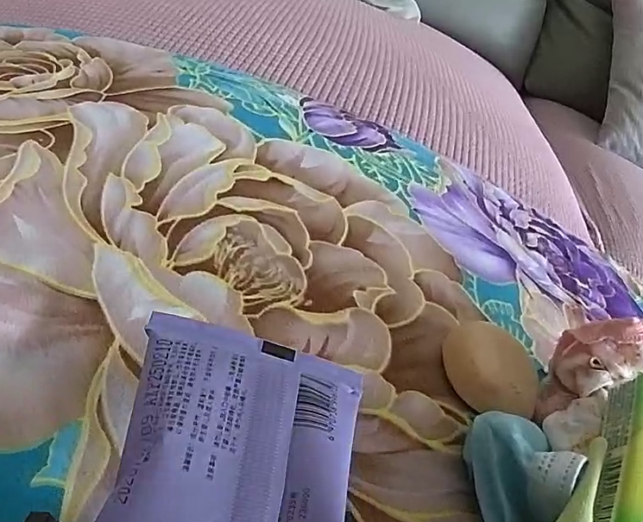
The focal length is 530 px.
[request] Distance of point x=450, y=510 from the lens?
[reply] Approximately 0.172 m
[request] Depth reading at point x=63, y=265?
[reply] Approximately 0.184 m
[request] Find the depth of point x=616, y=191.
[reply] Approximately 0.596 m
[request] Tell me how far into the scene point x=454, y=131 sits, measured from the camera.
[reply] Approximately 0.452 m
